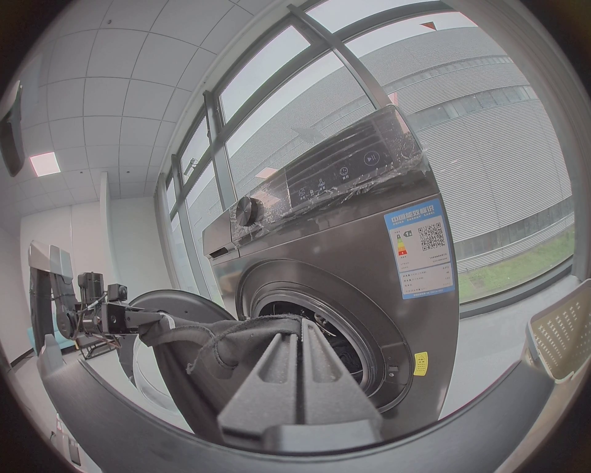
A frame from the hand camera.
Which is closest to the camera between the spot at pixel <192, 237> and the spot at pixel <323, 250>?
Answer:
spot at pixel <323, 250>
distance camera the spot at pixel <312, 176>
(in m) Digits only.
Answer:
0.214
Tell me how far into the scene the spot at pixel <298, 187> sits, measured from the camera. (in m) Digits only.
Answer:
0.230
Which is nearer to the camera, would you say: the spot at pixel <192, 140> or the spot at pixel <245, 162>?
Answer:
spot at pixel <245, 162>
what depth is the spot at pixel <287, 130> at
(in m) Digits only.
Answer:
1.119
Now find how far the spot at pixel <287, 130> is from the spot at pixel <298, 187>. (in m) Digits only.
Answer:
1.172
